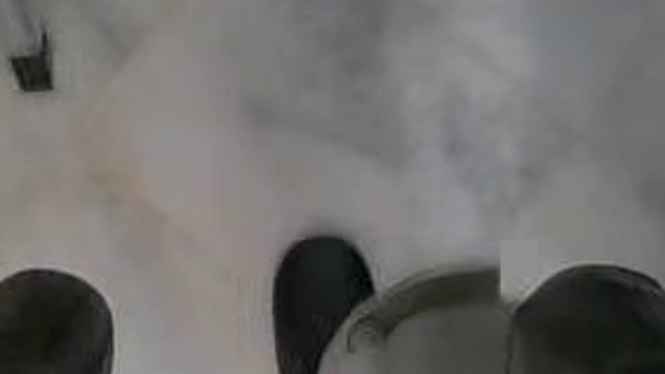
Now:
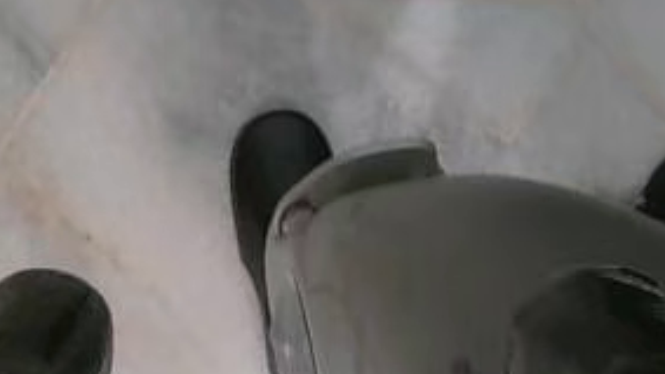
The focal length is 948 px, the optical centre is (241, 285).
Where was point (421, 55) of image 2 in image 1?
[491, 45]
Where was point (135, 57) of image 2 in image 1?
[214, 45]
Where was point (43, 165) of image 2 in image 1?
[123, 147]
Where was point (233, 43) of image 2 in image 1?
[309, 32]
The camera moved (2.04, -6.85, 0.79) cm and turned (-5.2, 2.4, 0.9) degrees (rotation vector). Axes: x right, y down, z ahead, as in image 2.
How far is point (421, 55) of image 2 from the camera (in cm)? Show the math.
In image 1: (491, 45)
Lens distortion: small
Without the rotation = (491, 45) rotated by (5.2, -2.4, -0.9) degrees = (451, -50)
Disparity in y = -50 - 55 = -105 px
Pixels from centre = -50 - 285 = -335 px
Depth = (focal length × move down - pixels from centre × move ahead) / disparity = (948 × (-6.85) - (-335) × 0.79) / (-105) = (-6493.8 - (-264.65)) / (-105) = -6229.15 / (-105) = 59.3 cm
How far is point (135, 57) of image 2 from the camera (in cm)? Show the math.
In image 1: (214, 45)
Lens distortion: small
Without the rotation = (214, 45) rotated by (5.2, -2.4, -0.9) degrees = (168, -49)
Disparity in y = -49 - 57 = -106 px
Pixels from centre = -49 - 285 = -334 px
Depth = (focal length × move down - pixels from centre × move ahead) / disparity = (948 × (-6.85) - (-334) × 0.79) / (-106) = (-6493.8 - (-263.86)) / (-106) = -6229.94 / (-106) = 58.8 cm
